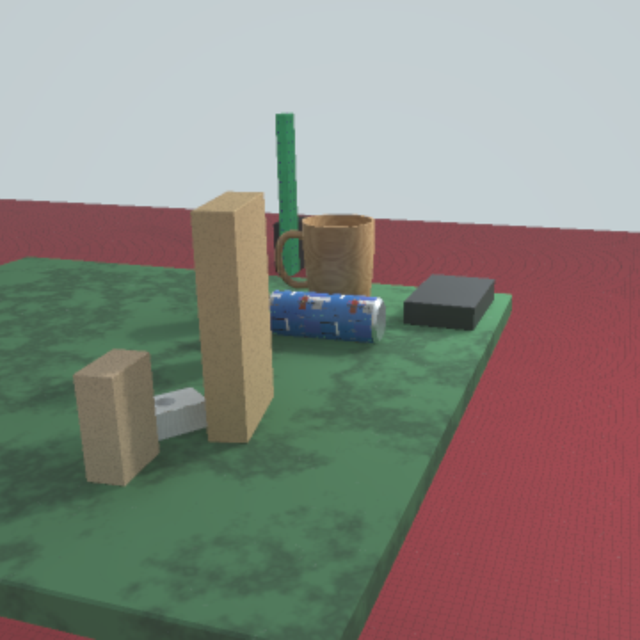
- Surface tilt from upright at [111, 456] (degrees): 0
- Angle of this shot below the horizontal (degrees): 18
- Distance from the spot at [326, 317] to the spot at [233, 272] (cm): 27.6
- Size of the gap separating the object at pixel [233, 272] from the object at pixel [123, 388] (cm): 4.2
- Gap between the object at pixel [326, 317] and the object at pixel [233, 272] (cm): 15.0
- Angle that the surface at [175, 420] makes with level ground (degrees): 89
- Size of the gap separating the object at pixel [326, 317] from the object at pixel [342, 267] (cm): 5.3
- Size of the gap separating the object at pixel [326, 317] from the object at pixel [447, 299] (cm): 4.7
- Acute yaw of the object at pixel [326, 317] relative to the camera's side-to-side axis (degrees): 19
